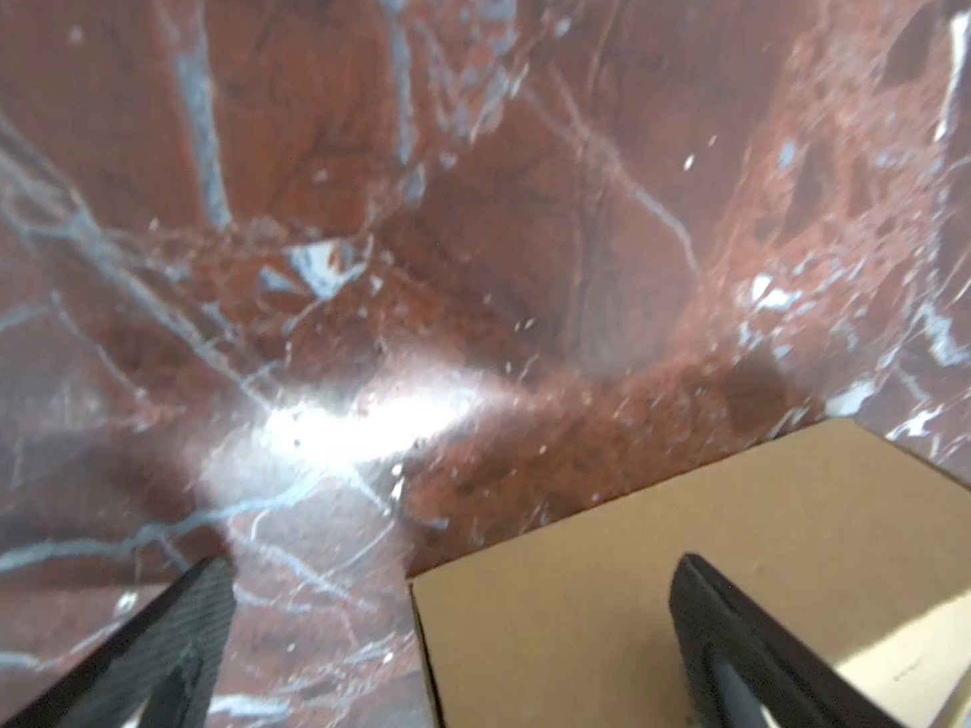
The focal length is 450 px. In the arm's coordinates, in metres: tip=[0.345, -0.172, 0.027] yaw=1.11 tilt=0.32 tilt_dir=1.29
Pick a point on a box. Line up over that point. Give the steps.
Box: pixel (645, 586)
Where the gripper would land: (423, 516)
Error right in the image ≈ 0.048 m
Error up in the image ≈ -0.014 m
Image right, in the arm's axes = (cos(yaw), sin(yaw)) = (cos(1.11), sin(1.11)) = (0.445, 0.896)
Image up, in the arm's axes = (-sin(yaw), cos(yaw)) = (-0.896, 0.445)
Move = error right · image right + error up · image up = 0.048 · (0.445, 0.896) + (-0.014) · (-0.896, 0.445) = (0.034, 0.037) m
Goal = tip + move = (0.345, -0.172) + (0.034, 0.037) = (0.379, -0.135) m
Distance to move = √(0.034² + 0.037²) = 0.050 m
Lined up already (within 0.02 m)? 0.050 ≥ 0.02, so no
